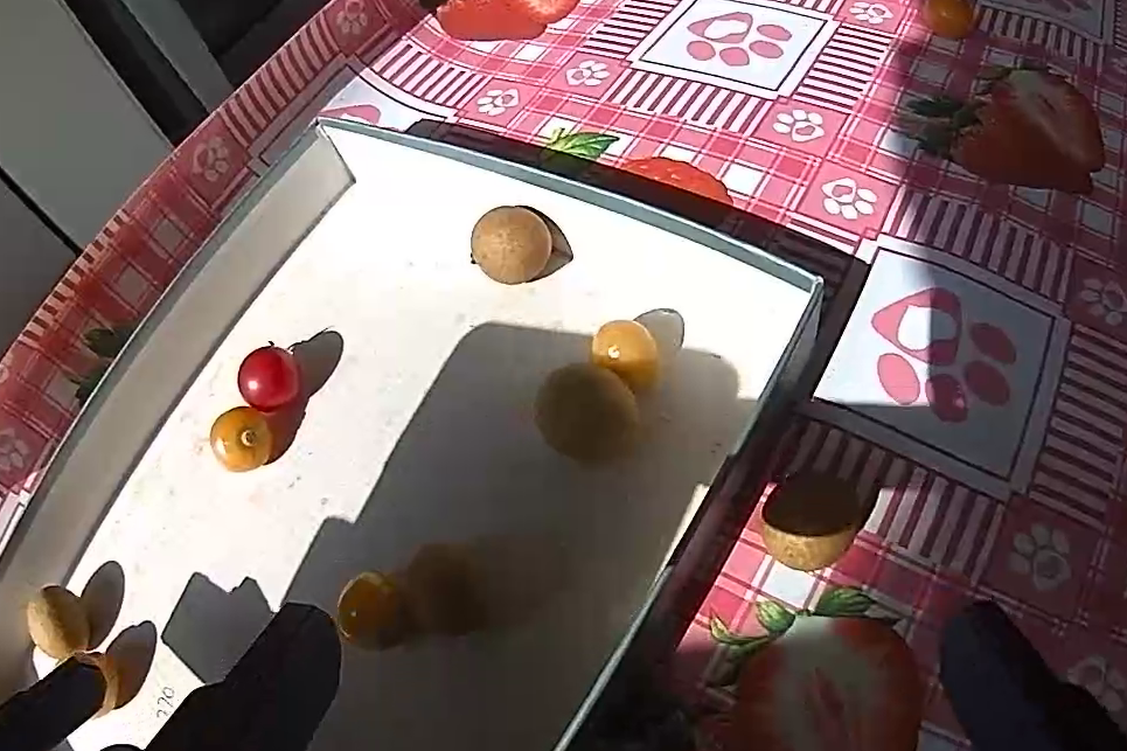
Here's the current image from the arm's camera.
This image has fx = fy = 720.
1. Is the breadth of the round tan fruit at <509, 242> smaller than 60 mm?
Yes.
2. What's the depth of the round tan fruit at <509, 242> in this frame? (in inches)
8.6 in.
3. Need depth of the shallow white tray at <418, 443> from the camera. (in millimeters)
212 mm.
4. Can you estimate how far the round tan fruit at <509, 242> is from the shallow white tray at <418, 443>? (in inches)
2.7 in.
